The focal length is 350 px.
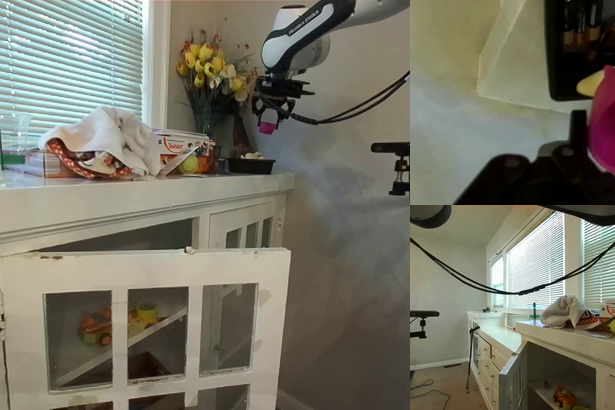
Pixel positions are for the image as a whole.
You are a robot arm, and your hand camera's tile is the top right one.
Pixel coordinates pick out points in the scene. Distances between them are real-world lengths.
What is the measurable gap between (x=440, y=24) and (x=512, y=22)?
0.504 ft

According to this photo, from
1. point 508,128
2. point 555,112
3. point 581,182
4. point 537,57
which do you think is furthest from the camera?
point 555,112

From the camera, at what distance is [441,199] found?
0.333 m

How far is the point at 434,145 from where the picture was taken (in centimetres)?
35.7

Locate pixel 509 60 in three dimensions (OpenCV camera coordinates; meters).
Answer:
(-0.002, -0.041, 0.349)

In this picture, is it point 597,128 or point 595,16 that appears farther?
point 595,16

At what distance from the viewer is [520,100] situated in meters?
0.407

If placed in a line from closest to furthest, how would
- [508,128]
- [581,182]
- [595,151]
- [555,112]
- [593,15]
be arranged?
[581,182] < [595,151] < [593,15] < [508,128] < [555,112]

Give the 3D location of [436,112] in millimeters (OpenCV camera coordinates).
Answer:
(-74, 10, 377)

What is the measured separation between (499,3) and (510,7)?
0.175 metres

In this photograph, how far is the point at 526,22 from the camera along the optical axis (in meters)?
0.307

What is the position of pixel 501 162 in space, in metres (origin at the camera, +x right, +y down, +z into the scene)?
(-0.003, 0.019, 0.119)

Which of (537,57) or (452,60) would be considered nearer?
(537,57)

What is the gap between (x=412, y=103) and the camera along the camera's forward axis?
373 millimetres

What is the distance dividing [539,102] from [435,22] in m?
0.155

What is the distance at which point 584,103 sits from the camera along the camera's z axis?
42.1cm

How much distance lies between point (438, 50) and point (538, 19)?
15.4cm

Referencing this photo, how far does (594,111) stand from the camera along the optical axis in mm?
150

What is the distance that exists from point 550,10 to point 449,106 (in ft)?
0.600

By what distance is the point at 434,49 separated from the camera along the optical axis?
416 mm

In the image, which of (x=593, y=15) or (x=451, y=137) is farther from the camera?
(x=451, y=137)

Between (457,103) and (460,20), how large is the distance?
118 millimetres

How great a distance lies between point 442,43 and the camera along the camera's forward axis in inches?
16.71
